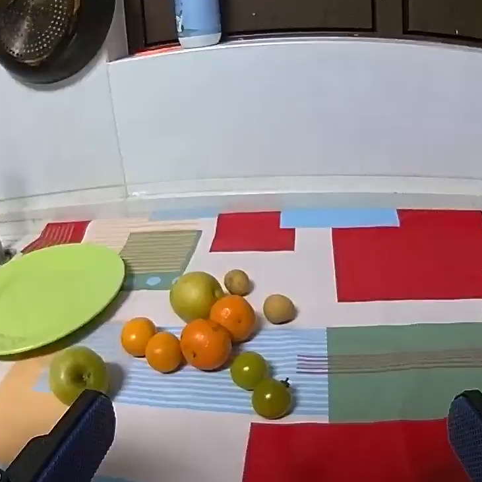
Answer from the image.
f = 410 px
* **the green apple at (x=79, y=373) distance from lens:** 0.275m
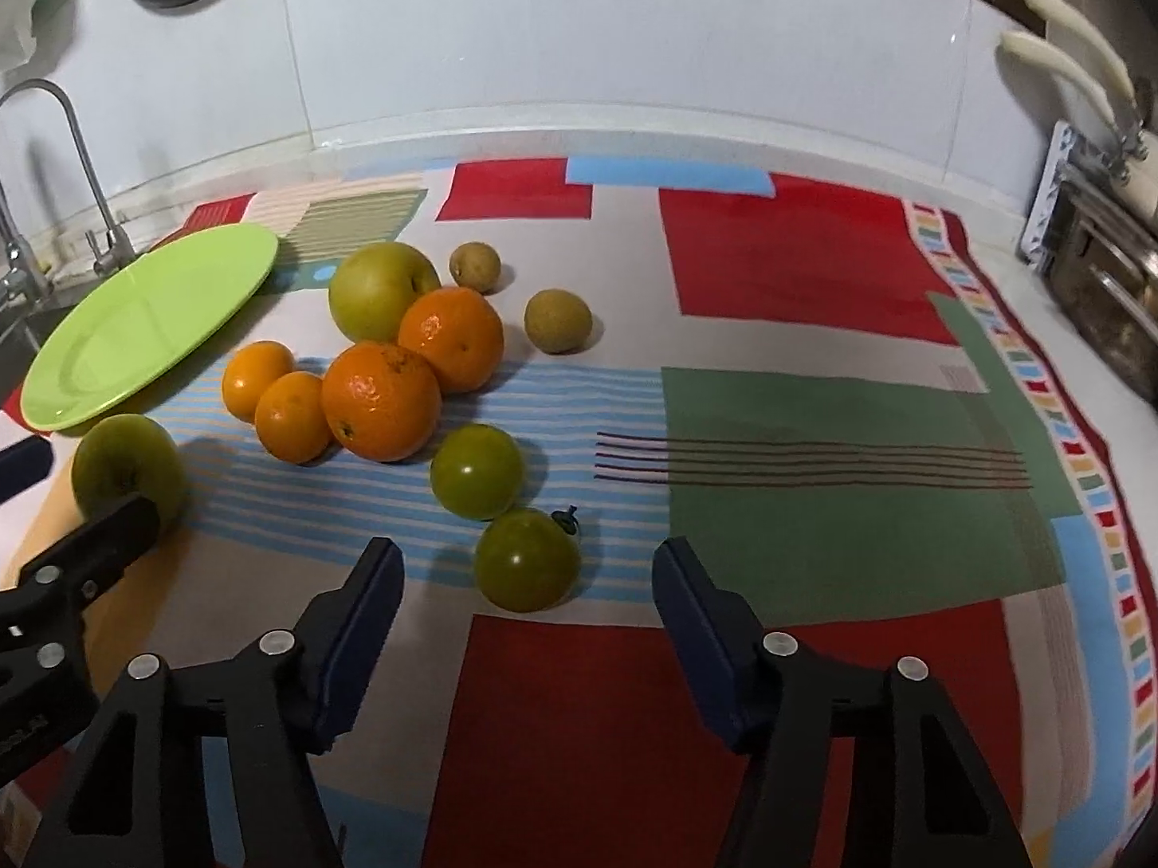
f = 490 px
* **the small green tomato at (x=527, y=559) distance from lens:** 0.120m
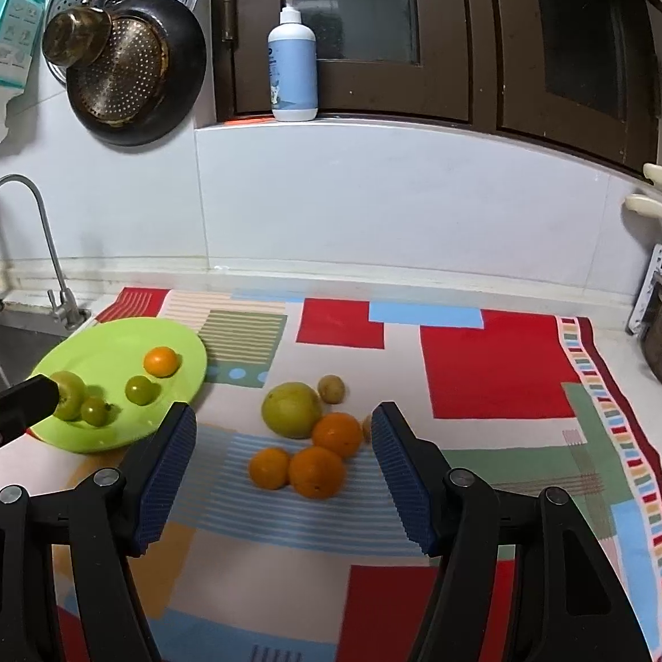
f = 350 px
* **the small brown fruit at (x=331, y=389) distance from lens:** 0.323m
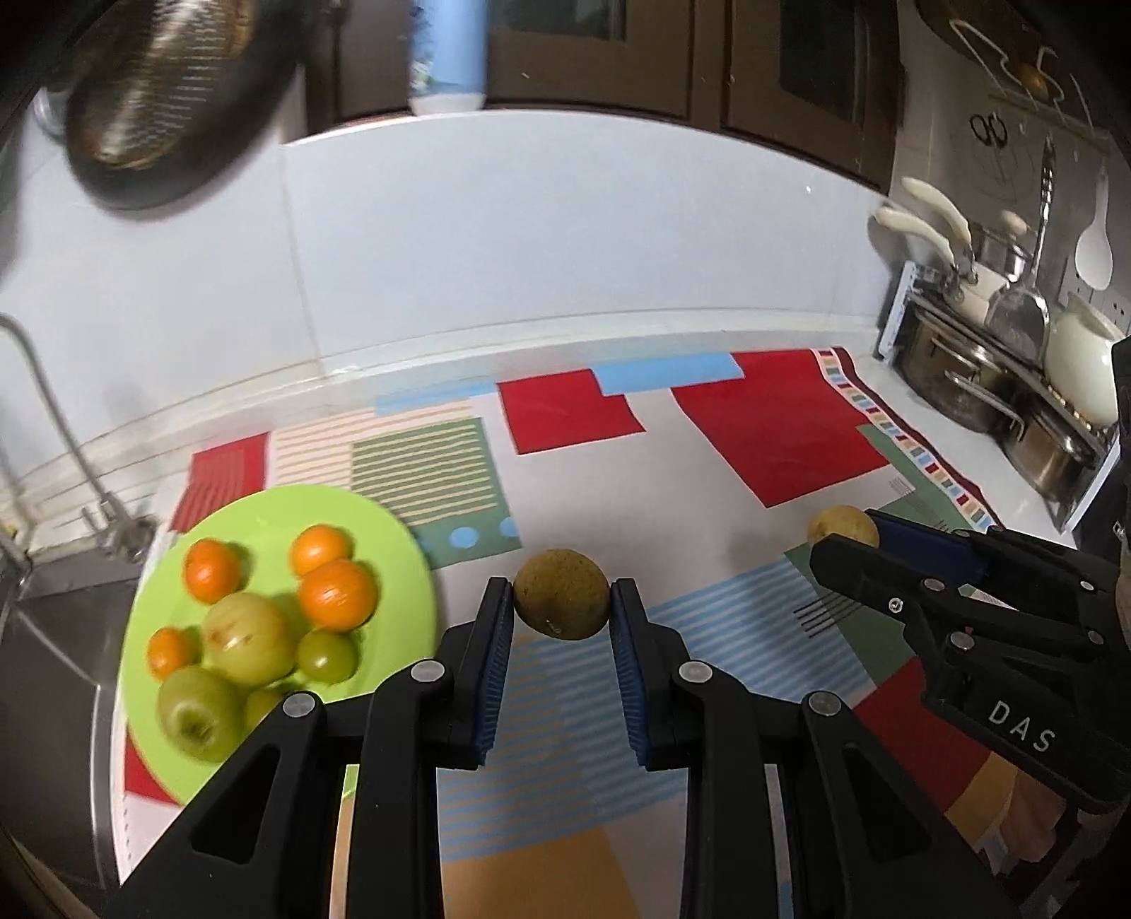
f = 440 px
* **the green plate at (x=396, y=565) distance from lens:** 0.224m
